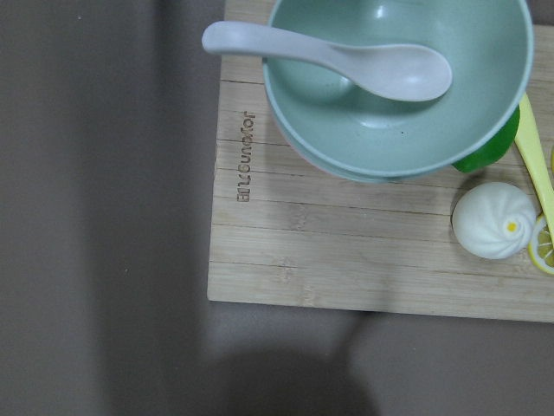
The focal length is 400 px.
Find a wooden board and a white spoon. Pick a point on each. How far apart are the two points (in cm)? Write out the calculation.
Wooden board: pixel (316, 238), depth: about 32.5 cm
White spoon: pixel (402, 73), depth: about 24.6 cm
Difference across the image: about 11.7 cm
Depth difference = 32.5 - 24.6 = 7.9 cm
Total distance = sqrt(difference across the image^2 + depth difference^2) = sqrt(11.7^2 + 7.9^2) = 14.1 cm
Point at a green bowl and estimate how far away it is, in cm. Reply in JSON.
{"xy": [362, 136], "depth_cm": 25.5}
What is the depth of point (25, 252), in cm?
33.2
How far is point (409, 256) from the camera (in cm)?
32.9
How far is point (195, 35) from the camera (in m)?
0.312
